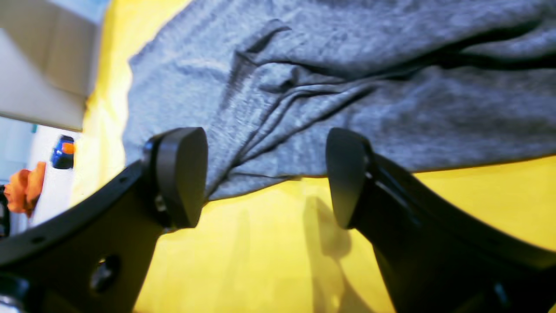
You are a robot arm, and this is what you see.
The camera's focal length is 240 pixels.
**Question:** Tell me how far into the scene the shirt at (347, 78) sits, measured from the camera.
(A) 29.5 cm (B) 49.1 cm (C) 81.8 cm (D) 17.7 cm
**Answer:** (D) 17.7 cm

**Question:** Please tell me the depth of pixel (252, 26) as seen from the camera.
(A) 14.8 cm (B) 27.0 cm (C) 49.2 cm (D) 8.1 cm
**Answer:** (B) 27.0 cm

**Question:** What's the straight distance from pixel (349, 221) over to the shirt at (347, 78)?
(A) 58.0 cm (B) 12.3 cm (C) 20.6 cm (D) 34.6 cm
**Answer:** (B) 12.3 cm

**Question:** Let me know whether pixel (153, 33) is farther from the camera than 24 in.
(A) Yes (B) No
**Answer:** (B) No

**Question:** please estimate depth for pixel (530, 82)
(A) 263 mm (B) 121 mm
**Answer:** (B) 121 mm

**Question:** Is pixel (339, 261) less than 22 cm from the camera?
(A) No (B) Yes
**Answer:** (B) Yes

